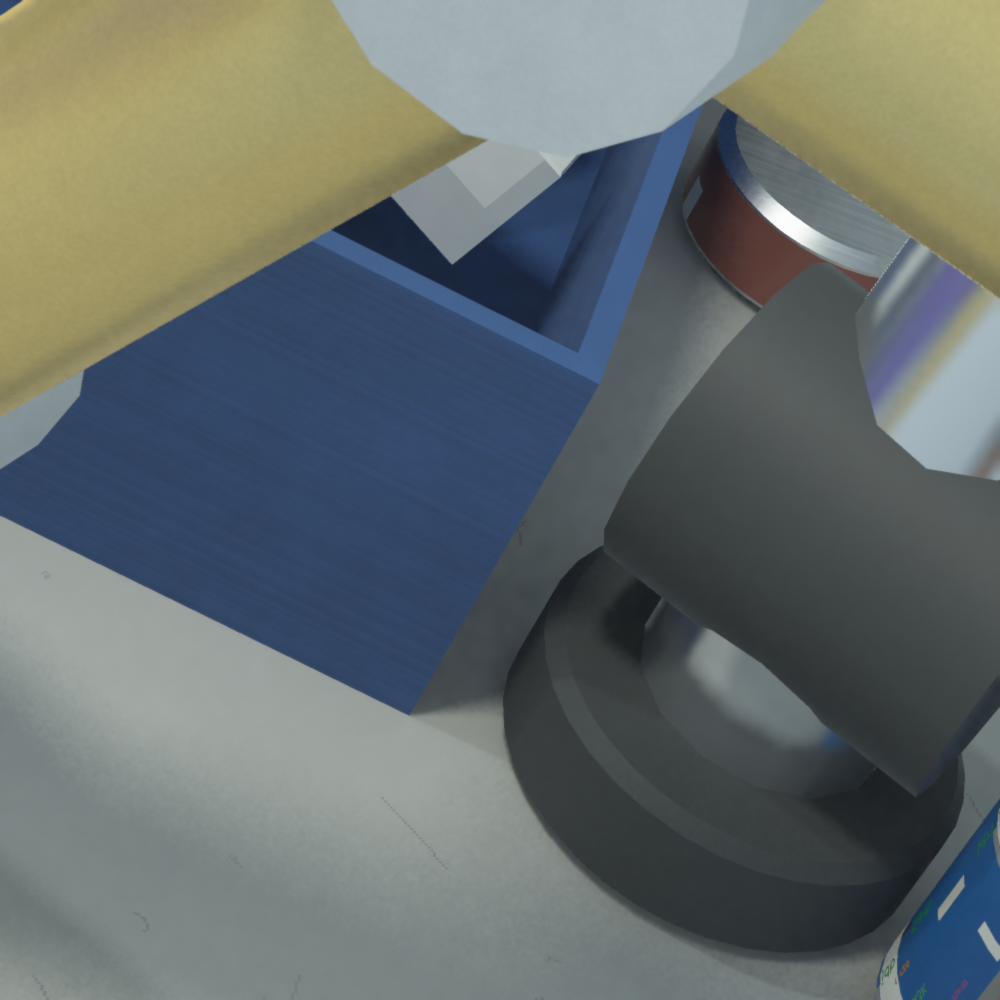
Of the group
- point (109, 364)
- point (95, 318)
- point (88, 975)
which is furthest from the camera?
point (109, 364)

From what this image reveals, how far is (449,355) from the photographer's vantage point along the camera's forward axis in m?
0.91

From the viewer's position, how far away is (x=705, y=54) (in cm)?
57.8

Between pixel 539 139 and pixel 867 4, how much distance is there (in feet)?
0.19

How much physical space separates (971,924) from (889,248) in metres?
0.29

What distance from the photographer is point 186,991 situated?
879mm

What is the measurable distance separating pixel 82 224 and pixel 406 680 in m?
0.31

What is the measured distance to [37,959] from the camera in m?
0.87

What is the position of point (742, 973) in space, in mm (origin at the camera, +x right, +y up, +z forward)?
(61, -118, 956)

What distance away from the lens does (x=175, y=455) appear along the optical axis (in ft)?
3.09

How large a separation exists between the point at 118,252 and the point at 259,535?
0.28 meters

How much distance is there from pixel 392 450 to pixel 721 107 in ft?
1.13

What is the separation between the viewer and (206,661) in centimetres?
95.8

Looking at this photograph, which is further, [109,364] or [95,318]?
[109,364]

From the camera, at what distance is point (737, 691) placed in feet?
3.08

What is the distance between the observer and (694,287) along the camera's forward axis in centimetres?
115.8

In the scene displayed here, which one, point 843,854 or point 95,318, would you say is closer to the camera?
point 95,318

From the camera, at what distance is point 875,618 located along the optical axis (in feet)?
2.95

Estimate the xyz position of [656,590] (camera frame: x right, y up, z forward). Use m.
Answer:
(0.039, -0.022, 0.947)

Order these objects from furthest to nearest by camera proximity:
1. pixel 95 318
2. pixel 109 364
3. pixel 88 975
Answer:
pixel 109 364, pixel 88 975, pixel 95 318

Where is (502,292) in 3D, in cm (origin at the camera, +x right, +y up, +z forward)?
(0.1, 6.0, 111.2)

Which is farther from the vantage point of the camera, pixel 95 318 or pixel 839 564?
pixel 839 564

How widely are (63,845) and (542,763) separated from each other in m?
0.13
